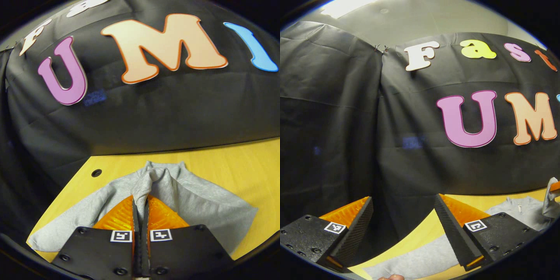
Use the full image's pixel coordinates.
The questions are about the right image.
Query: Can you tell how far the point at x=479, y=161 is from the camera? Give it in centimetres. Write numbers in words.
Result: Sixty centimetres.
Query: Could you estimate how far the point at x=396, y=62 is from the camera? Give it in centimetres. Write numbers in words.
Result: Seventy-four centimetres.
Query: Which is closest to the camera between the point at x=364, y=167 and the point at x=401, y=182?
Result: The point at x=364, y=167.
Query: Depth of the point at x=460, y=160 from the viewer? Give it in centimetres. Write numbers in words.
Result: Sixty-four centimetres.
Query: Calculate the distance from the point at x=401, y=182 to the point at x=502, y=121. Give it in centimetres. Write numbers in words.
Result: Seventy centimetres.
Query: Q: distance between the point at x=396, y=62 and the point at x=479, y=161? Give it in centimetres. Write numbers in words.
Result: Ninety-one centimetres.
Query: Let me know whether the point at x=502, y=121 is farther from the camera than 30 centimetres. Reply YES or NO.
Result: YES.
